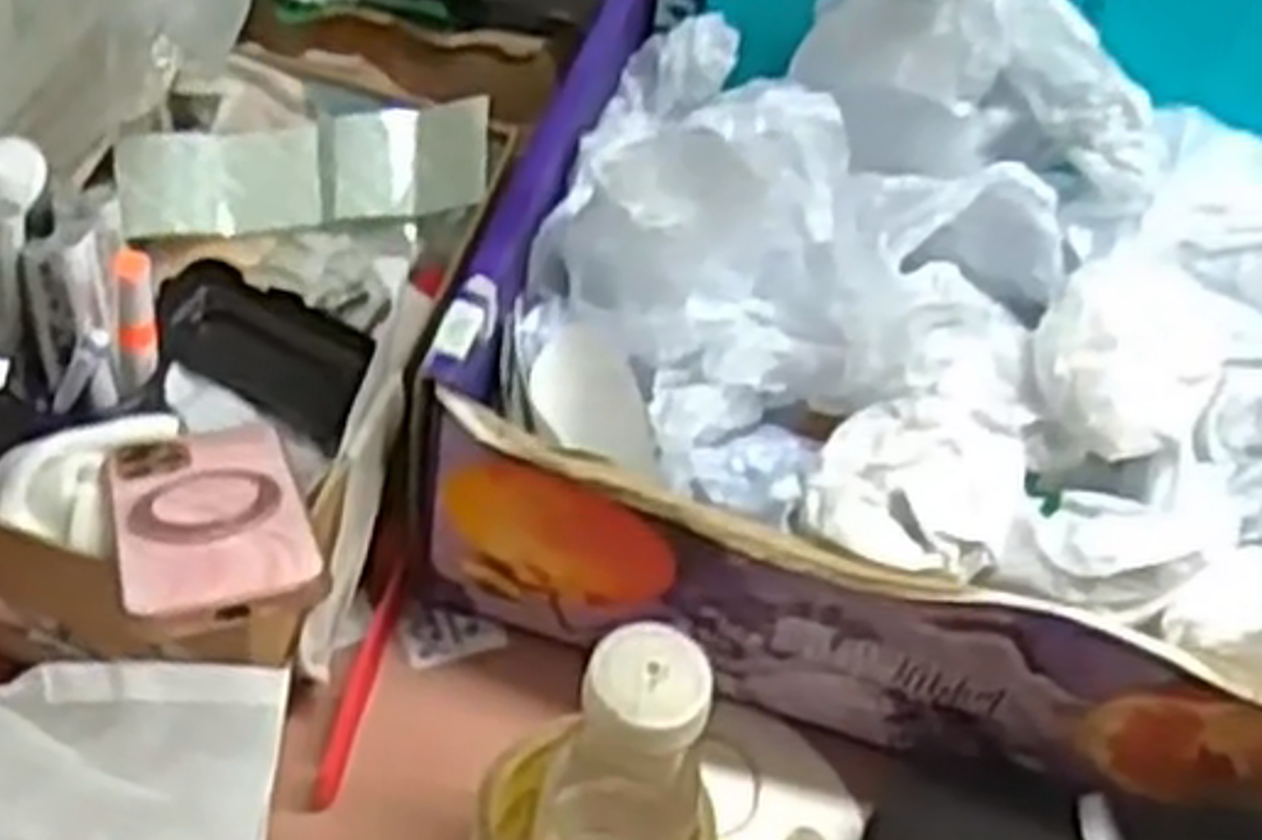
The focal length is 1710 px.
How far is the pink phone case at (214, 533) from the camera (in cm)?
65.7
